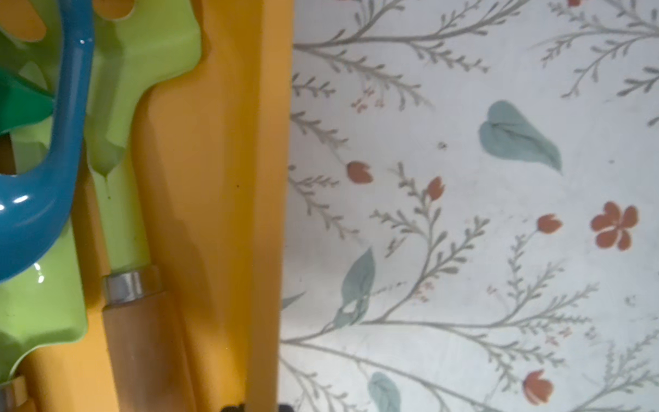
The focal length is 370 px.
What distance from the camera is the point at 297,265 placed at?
0.438 ft

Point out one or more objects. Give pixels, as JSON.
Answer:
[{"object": "storage box", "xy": [238, 126]}]

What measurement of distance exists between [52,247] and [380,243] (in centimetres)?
11.3

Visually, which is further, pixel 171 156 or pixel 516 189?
pixel 516 189

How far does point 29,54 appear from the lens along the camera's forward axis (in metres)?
0.10

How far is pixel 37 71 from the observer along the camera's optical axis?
0.10 m

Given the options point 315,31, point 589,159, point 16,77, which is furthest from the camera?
point 589,159

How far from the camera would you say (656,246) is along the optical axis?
0.16 metres

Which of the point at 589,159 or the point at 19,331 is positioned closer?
the point at 19,331

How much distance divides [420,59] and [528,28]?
0.04 metres

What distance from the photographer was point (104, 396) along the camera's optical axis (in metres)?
0.12

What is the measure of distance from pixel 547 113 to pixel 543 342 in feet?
0.25

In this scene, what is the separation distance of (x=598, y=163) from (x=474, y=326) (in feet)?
0.23

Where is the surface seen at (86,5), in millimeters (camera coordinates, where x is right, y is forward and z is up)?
(-72, 97, 56)

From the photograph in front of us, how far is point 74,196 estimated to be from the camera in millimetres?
109

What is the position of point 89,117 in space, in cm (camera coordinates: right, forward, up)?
(-7.8, 10.6, 2.7)

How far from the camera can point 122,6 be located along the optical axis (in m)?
0.11

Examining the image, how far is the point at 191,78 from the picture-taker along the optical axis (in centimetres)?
12.3
